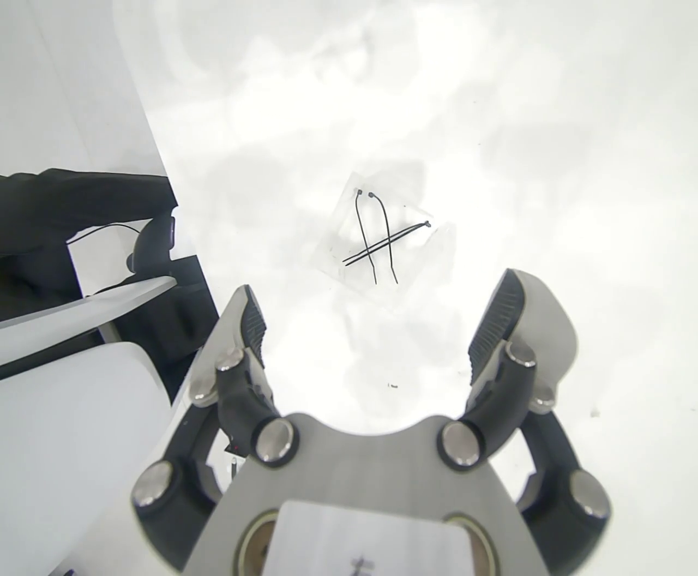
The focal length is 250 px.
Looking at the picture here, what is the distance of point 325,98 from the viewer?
0.227 metres

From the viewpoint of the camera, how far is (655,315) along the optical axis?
22.0 cm

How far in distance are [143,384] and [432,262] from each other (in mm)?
389

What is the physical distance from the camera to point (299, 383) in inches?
12.54

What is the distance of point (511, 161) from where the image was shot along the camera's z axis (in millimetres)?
212

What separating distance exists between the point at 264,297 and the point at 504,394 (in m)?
0.281

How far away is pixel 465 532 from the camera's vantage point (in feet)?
0.143

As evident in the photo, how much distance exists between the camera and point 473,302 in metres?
0.249

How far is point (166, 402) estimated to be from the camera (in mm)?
337

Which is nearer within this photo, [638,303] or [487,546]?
[487,546]

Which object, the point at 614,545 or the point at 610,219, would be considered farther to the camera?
the point at 614,545

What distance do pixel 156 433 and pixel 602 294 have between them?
551 millimetres

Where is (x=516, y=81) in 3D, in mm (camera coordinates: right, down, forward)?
(119, -153, 198)

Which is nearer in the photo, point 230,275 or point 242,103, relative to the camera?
point 242,103

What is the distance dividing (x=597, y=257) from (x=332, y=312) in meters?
0.263

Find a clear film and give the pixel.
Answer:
[425,252]

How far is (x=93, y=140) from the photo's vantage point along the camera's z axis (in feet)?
3.465

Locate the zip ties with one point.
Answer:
[379,240]

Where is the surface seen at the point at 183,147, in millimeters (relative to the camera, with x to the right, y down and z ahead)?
(-201, -132, 262)
